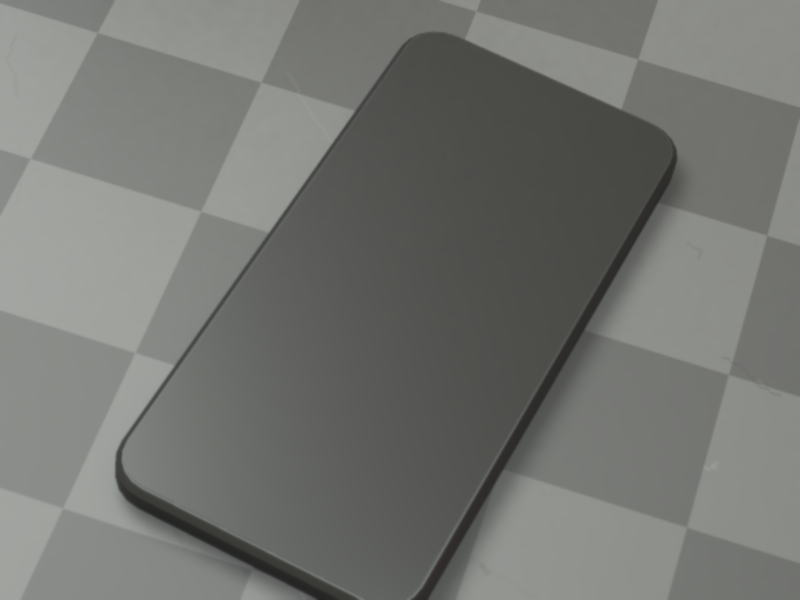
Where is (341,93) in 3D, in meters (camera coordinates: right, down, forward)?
(-0.015, -0.053, 0.596)

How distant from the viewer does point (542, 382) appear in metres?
0.541

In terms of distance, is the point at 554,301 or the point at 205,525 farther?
the point at 554,301

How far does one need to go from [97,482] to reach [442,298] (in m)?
0.093

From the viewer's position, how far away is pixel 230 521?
1.677ft

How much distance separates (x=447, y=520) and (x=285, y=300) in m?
0.068

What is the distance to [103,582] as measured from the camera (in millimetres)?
509

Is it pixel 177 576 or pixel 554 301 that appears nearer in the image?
pixel 177 576

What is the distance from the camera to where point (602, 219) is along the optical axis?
0.570 meters

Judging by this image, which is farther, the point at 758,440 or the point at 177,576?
the point at 758,440

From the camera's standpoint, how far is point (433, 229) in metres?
0.563

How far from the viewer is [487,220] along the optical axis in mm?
566

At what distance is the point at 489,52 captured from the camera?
23.54 inches

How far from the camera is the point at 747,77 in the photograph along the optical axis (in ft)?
2.010

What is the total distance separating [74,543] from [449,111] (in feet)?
0.491

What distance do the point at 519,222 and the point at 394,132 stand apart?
4.0 centimetres

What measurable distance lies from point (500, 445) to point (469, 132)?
92mm

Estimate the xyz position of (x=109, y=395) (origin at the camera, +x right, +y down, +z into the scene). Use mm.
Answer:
(-67, 22, 537)

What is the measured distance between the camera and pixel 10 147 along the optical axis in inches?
22.67

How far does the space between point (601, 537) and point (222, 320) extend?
0.330 ft

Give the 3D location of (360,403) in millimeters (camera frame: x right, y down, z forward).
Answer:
(-9, 24, 532)
